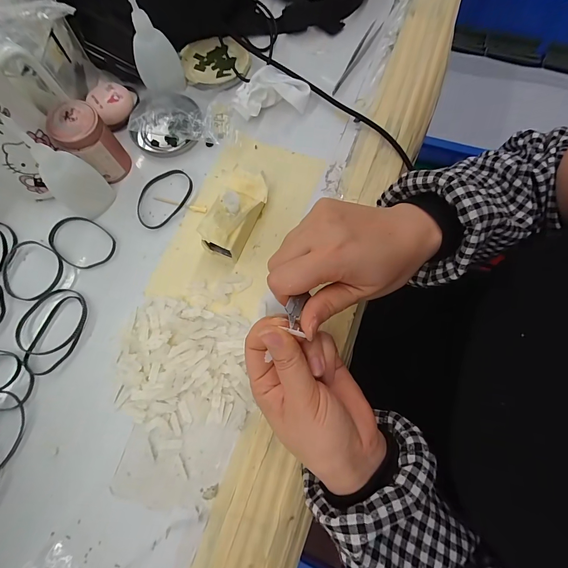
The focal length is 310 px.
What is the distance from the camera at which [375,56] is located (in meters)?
0.37

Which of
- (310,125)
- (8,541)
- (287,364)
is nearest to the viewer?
(287,364)

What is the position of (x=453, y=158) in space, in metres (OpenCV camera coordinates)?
(0.258, -0.190, 0.471)

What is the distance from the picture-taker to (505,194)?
0.27 meters

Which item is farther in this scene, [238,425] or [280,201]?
[280,201]

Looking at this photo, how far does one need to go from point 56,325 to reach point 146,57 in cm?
28.0

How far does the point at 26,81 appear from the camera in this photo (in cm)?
29.0

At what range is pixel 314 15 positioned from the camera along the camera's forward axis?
37.4 cm

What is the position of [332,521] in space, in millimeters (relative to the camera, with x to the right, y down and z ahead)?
(29, 144, 189)

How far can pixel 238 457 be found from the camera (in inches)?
10.11

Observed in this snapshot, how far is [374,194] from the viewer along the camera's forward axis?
0.32 meters

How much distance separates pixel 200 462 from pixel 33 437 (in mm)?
145

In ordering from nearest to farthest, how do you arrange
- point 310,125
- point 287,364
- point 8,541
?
point 287,364 < point 8,541 < point 310,125

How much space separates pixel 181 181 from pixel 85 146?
87 millimetres

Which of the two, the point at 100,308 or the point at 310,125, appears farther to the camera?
the point at 310,125

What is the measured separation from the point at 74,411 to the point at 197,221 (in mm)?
203

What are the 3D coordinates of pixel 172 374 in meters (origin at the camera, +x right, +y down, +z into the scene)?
(-0.095, 0.077, 0.264)

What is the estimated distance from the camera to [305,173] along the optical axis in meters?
0.33

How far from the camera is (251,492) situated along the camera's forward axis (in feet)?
0.80

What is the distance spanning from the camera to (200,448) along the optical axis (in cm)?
26.1

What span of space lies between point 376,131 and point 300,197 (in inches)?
4.40

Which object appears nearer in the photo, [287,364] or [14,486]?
[287,364]

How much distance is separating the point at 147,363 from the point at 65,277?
12.4cm
